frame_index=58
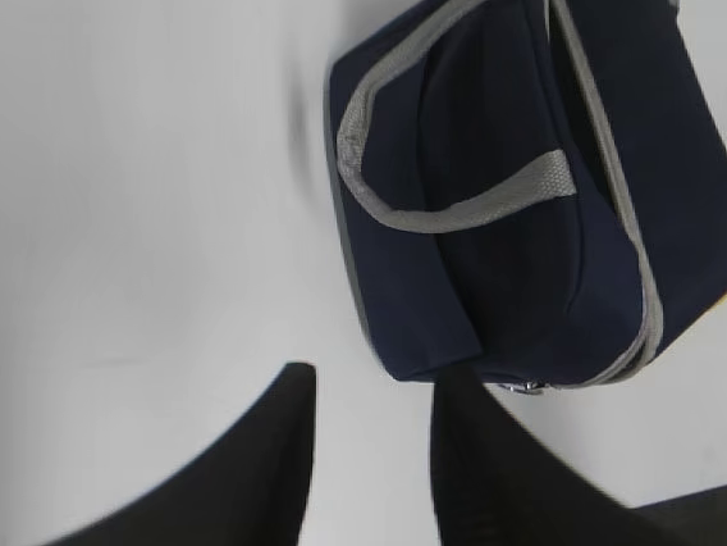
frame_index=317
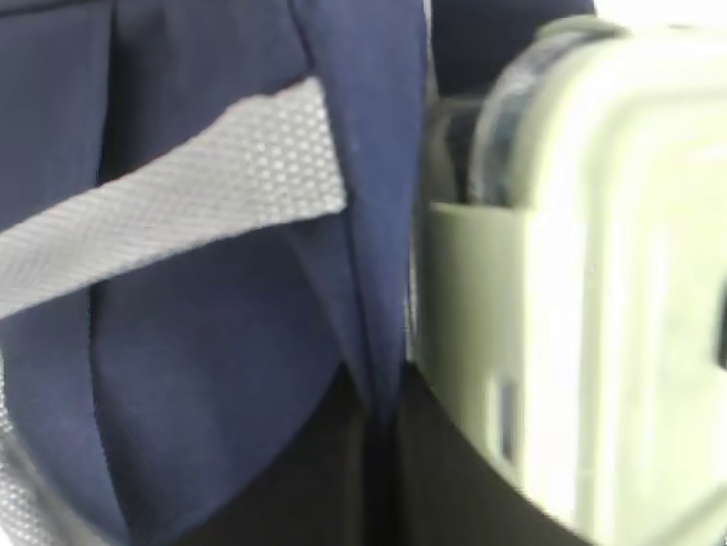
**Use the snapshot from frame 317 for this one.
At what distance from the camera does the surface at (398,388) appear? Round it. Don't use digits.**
Ten centimetres.

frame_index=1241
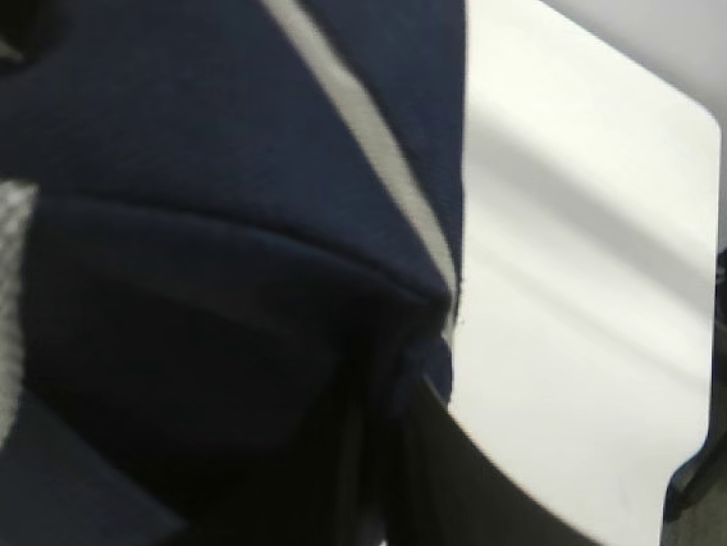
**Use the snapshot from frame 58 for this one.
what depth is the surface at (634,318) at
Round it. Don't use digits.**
Twenty-eight centimetres.

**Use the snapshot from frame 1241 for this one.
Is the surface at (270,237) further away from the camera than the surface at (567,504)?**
No.

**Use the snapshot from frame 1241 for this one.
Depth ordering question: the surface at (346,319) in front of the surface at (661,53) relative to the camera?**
Yes.

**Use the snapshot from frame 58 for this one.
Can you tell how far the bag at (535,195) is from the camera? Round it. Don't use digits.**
Twenty-eight centimetres.

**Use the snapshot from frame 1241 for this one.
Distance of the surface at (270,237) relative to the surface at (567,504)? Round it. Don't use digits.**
Twenty-seven centimetres.

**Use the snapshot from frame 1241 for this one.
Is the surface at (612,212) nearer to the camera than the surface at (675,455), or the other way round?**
The surface at (675,455).

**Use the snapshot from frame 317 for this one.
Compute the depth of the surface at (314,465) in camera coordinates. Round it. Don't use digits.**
Eight centimetres.

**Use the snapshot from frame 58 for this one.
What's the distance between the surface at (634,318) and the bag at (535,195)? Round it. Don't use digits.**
Seven centimetres.

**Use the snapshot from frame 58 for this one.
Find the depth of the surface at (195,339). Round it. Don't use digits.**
Forty-one centimetres.

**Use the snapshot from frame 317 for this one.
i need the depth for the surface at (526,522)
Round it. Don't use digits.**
Seven centimetres.

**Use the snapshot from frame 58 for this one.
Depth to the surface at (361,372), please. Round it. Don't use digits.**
Forty-four centimetres.

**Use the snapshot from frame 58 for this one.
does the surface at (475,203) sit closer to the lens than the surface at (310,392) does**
No.

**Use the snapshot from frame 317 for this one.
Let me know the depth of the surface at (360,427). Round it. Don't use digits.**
Nine centimetres.

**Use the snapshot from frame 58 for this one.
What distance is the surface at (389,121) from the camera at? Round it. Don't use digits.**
Thirty-seven centimetres.

